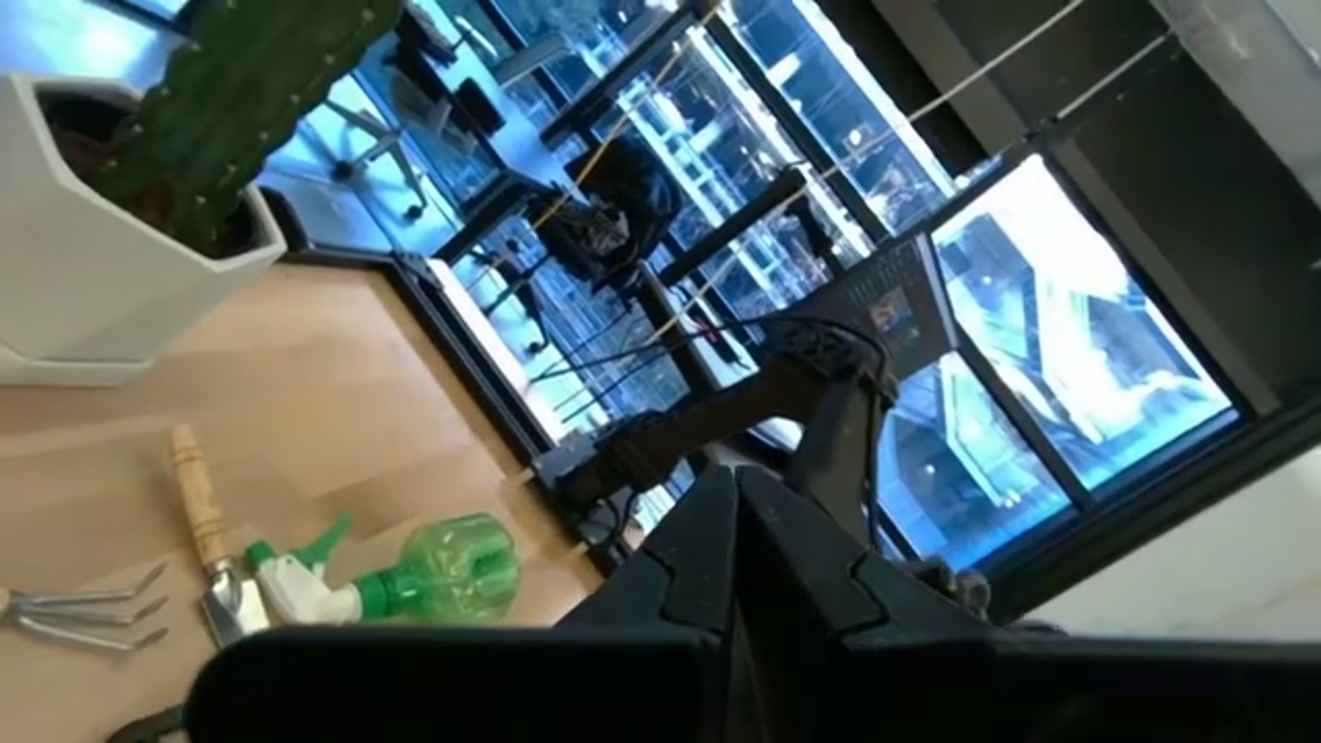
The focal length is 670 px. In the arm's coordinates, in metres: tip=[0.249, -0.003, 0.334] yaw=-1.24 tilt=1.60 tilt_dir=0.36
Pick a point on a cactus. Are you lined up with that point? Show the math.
Cactus: at (263, 60)
Where the gripper would land if lowered vertically: below the image
Offset right in the image ≈ -0.218 m
Offset up in the image ≈ 0.282 m
Image right, in the arm's axes = (cos(yaw), sin(yaw)) = (cos(-1.24), sin(-1.24)) = (0.325, -0.946)
Image up, in the arm's axes = (-sin(yaw), cos(yaw)) = (0.946, 0.325)
Move = offset right * image right + offset up * image up = -0.218 * (0.325, -0.946) + 0.282 * (0.946, 0.325) = (0.196, 0.298) m
New position = tip + move = (0.249, -0.003) + (0.196, 0.298) = (0.445, 0.295) m
Length of the move = sqrt(0.196^2 + 0.298^2) = 0.357 m
Lined up (within 0.02 m)? 0.357 >= 0.02, so no
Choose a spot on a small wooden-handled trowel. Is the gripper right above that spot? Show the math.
Small wooden-handled trowel: at (232, 599)
Where the gripper would land if lowered vertically: below the image
Offset right in the image ≈ -0.009 m
Offset up in the image ≈ 0.241 m
Image right, in the arm's axes = (cos(yaw), sin(yaw)) = (cos(-1.24), sin(-1.24)) = (0.325, -0.946)
Image up, in the arm's axes = (-sin(yaw), cos(yaw)) = (0.946, 0.325)
Move = offset right * image right + offset up * image up = -0.009 * (0.325, -0.946) + 0.241 * (0.946, 0.325) = (0.225, 0.087) m
New position = tip + move = (0.249, -0.003) + (0.225, 0.087) = (0.474, 0.084) m
Length of the move = sqrt(0.225^2 + 0.087^2) = 0.241 m
Lined up (within 0.02 m)? 0.241 >= 0.02, so no
